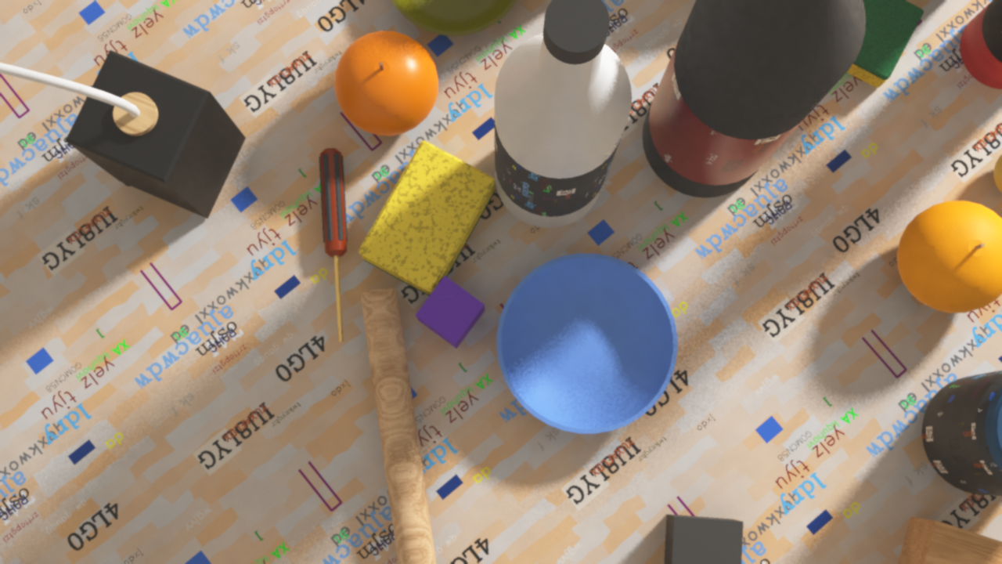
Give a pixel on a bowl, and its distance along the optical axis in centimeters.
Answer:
(587, 343), 82.7 centimeters

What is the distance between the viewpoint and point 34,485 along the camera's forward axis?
0.815m

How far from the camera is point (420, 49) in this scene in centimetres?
80.9

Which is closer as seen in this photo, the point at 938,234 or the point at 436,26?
the point at 938,234

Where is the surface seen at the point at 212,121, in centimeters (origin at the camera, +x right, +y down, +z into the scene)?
(-18.4, -10.2, 76.9)

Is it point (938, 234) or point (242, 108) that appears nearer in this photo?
point (938, 234)

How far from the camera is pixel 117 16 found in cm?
86.4

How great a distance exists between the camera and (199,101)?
0.740 meters

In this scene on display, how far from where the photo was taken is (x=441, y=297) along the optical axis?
80.2 cm

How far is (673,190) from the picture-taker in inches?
33.35

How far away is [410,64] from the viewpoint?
0.796 m

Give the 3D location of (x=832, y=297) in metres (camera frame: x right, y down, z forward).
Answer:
(0.231, 0.011, 0.836)

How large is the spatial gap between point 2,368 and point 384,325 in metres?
0.267

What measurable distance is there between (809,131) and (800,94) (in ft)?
0.817

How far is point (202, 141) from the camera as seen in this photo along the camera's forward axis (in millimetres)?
766

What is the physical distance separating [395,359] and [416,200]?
108 millimetres

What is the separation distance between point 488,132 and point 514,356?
16.1 centimetres

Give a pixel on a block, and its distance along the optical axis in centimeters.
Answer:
[450, 312], 80.1 centimeters
